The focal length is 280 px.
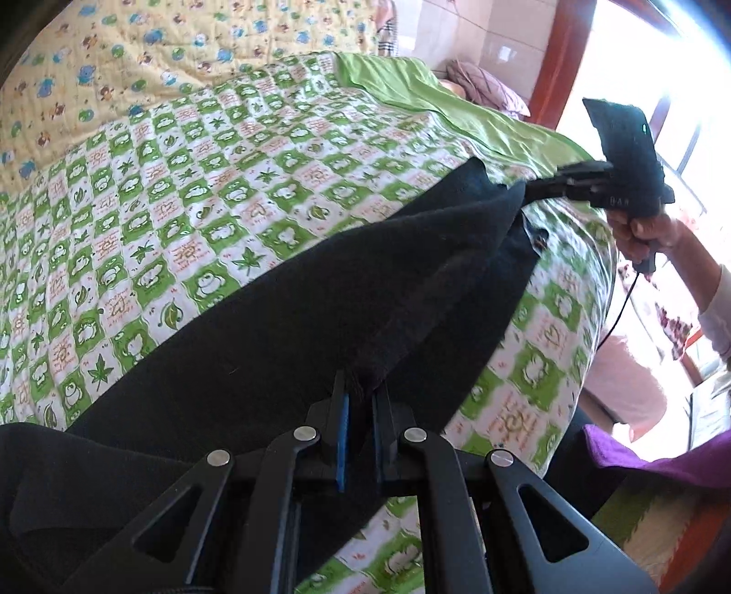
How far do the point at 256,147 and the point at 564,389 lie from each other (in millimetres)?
439

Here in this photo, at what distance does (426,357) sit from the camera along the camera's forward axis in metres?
0.175

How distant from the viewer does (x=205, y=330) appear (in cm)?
15.6

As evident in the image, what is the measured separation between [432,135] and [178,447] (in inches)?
18.72

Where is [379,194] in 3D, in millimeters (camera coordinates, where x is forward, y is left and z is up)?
(270, -21, 114)

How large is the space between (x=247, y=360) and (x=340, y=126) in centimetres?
36.4

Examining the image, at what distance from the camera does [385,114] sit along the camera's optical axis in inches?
16.06

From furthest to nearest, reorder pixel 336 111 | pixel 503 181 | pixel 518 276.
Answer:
1. pixel 336 111
2. pixel 503 181
3. pixel 518 276

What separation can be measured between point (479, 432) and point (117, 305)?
0.988ft

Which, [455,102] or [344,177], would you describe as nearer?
[344,177]

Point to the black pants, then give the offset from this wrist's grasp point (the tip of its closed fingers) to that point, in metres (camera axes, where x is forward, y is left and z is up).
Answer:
(320, 293), offset (0.026, 0.022, 0.042)

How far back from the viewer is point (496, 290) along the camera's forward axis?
20.8 centimetres

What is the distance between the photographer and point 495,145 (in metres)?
0.406

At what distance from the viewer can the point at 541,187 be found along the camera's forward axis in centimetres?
20.6

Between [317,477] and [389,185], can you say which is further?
[389,185]

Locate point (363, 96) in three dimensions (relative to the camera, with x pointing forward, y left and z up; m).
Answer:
(0.446, -0.008, 0.419)

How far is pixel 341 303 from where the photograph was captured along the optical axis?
153 millimetres

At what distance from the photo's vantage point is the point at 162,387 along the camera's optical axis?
140mm
